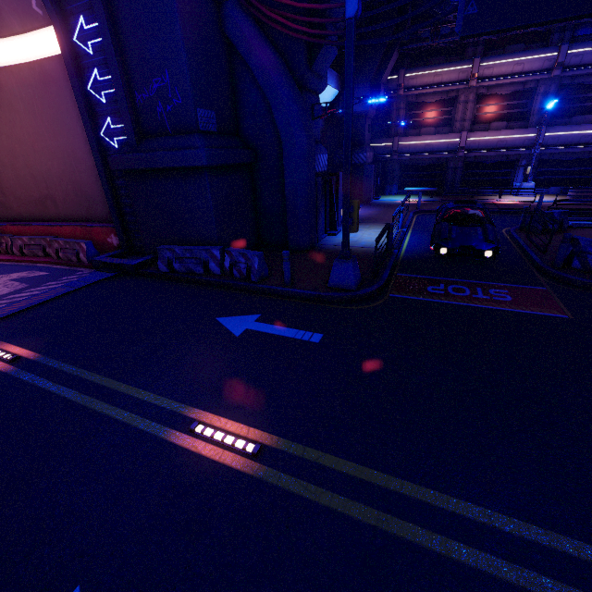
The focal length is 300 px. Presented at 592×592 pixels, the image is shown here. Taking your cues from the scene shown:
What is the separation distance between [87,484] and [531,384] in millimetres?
7053

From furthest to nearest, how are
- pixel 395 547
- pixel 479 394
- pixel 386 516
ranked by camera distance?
pixel 479 394, pixel 386 516, pixel 395 547

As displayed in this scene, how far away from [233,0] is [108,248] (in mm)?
10878

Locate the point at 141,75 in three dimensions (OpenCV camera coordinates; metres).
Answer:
(-5.10, -7.26, 9.73)

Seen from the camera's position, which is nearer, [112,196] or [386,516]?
[386,516]

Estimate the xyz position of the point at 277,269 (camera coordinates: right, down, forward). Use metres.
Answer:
(-0.68, -0.94, 10.54)

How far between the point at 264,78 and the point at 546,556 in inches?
514

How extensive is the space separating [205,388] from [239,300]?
3.74 meters

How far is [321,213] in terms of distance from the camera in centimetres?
1343

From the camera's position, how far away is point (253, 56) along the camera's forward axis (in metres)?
10.1

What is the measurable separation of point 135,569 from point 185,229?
32.7 feet

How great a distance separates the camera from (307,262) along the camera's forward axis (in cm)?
1112

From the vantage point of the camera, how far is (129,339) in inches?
280

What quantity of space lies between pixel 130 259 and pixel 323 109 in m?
18.3

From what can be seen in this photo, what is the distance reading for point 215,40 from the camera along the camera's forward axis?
9.98 metres

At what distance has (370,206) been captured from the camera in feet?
72.0

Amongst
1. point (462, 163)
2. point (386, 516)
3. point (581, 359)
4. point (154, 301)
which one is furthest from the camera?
point (462, 163)

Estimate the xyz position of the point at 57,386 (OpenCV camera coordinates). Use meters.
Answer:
(-4.60, 1.74, 5.72)

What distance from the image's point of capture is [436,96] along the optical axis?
2364cm

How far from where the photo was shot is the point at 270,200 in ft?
40.7

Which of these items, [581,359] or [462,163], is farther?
[462,163]

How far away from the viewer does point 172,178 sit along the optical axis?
1038cm
